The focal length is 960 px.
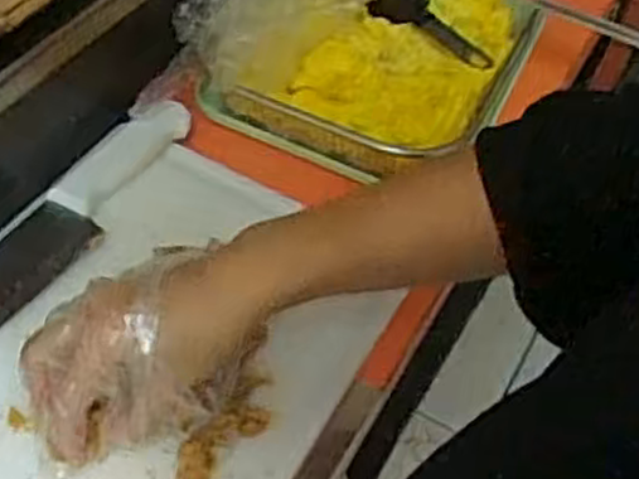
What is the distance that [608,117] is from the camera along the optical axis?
502 millimetres

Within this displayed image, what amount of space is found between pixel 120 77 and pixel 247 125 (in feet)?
0.37

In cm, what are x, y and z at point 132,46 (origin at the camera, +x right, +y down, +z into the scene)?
(-13.4, -13.9, 67.6)

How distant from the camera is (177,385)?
1.643ft

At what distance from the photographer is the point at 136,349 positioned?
19.12 inches

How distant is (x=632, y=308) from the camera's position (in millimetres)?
528

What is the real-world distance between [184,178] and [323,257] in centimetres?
22.7

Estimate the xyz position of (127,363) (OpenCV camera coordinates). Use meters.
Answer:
(-0.100, 0.064, 0.492)

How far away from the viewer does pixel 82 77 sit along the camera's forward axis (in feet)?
2.15

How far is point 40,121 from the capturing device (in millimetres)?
632

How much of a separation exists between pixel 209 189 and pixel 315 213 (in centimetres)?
21.3

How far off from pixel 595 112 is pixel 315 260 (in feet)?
0.52

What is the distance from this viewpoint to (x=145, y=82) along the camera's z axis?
0.69 meters

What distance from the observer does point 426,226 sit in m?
0.49

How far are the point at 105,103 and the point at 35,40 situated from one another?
0.09 metres

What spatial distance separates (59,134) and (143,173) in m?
0.07

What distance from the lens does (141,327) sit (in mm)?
477

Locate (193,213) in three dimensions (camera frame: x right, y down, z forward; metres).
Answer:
(-0.090, -0.018, 0.673)
